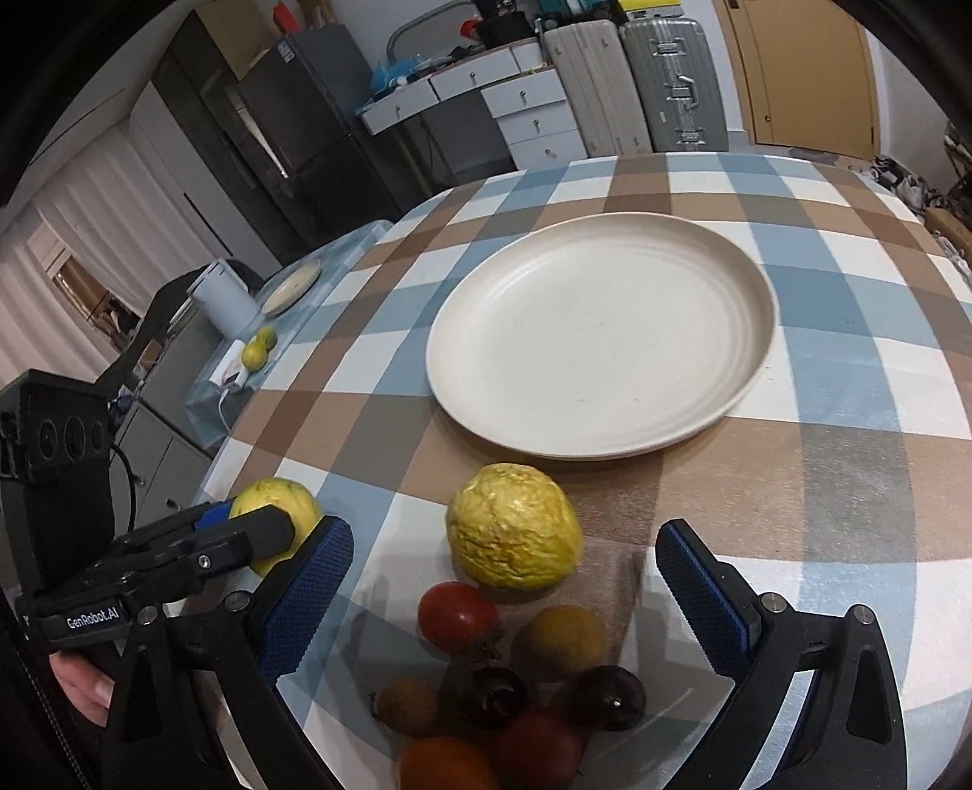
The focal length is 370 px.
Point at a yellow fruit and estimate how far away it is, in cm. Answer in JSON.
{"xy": [511, 522], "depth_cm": 11.4}
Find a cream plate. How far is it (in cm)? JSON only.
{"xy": [298, 284], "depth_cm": 76.6}
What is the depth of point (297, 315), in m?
0.684
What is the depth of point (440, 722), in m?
0.115
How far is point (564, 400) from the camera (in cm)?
18.5
